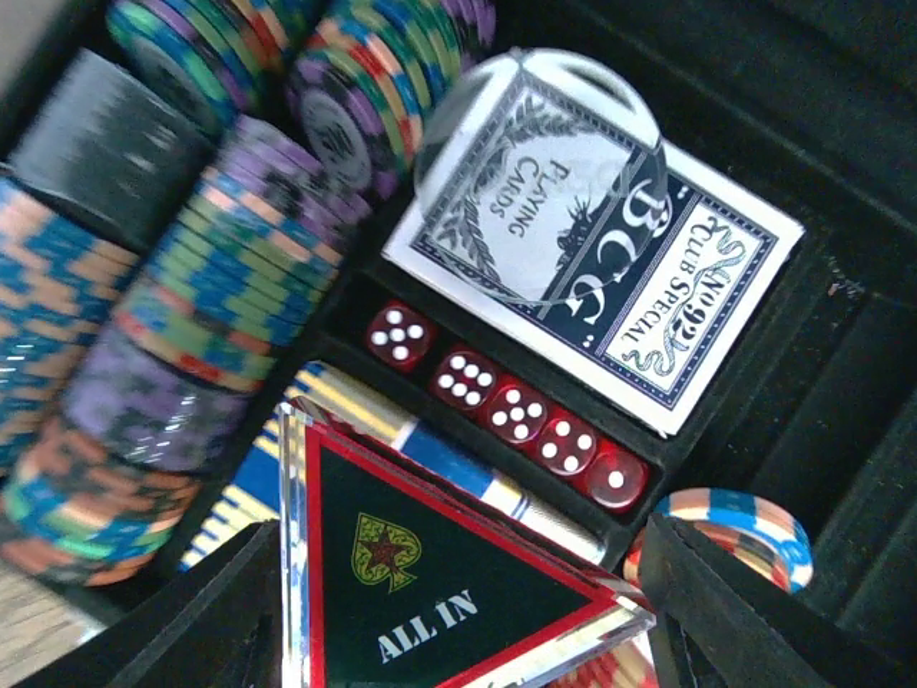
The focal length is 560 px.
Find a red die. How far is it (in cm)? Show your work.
Pixel: (399, 336)
Edge pixels: (375, 318), (425, 355)
Size in the image = √((425 - 375)² + (355 - 318)²) = 62 px
Real size ≈ 1.7 cm
Distance from the camera = focal length × real size / size in the image = 560 × 1.7 / 62 = 15.4 cm
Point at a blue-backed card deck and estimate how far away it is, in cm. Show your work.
Pixel: (513, 221)
Edge pixels: (446, 146), (739, 332)
Size in the image = √((739 - 446)² + (332 - 146)²) = 347 px
Real size ≈ 8.9 cm
Distance from the camera = focal length × real size / size in the image = 560 × 8.9 / 347 = 14.4 cm
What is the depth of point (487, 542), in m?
0.093
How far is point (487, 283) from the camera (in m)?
0.141
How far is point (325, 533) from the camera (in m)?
0.092
